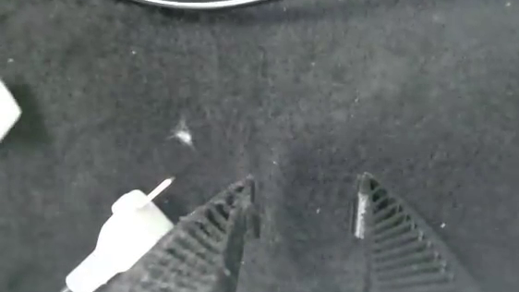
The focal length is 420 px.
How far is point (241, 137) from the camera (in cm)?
13.2
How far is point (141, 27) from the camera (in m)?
0.132
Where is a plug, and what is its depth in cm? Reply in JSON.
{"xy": [119, 240], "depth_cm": 13.1}
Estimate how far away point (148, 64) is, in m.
0.133
